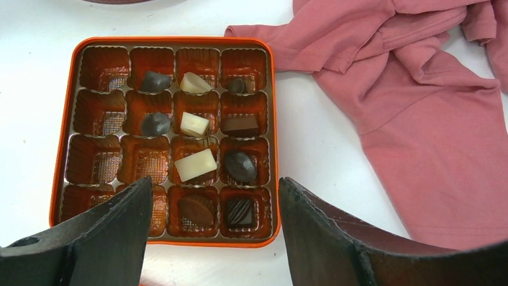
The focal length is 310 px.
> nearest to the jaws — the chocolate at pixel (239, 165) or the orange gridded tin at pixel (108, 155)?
the chocolate
